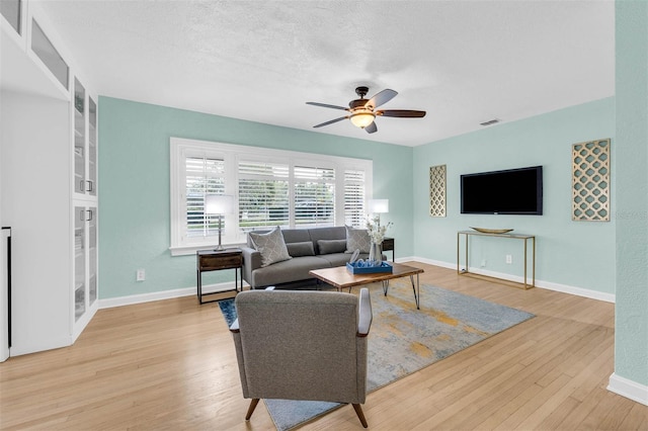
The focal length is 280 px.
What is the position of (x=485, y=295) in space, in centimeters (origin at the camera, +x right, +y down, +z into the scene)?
(217, 108, 381)

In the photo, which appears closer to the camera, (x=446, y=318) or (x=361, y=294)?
(x=361, y=294)

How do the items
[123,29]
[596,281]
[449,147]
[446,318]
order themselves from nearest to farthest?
1. [123,29]
2. [446,318]
3. [596,281]
4. [449,147]

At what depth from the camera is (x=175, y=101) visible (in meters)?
3.63

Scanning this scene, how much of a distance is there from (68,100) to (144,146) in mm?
1190

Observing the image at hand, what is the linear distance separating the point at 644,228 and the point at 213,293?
4238 mm

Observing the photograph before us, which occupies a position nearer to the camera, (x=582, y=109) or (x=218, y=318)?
(x=218, y=318)

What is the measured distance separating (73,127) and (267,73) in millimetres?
1824

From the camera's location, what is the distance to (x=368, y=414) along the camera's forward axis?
166cm

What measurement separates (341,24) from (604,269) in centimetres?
431

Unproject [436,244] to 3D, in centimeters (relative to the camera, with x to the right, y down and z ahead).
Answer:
(232, 59, 584)

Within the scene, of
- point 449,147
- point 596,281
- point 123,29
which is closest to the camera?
point 123,29

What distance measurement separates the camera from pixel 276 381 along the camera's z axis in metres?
1.49

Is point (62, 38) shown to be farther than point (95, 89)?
No

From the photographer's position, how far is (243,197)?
4.36 meters

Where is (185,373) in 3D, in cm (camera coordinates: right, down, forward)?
(-102, 116, 209)

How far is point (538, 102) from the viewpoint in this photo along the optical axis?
374 centimetres

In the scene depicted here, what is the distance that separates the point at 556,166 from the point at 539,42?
240 centimetres

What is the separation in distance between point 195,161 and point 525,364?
4.25 meters

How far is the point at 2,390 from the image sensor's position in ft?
6.23

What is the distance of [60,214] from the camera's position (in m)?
2.48

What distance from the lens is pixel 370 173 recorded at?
18.7ft

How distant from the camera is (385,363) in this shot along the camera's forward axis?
2.20m
